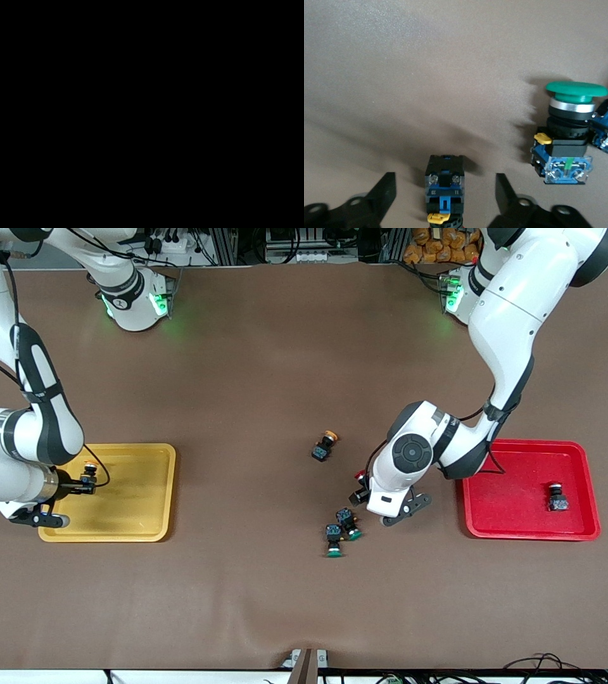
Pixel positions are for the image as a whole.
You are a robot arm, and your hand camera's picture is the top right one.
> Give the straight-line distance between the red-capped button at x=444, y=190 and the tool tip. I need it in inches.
~1.1 in.
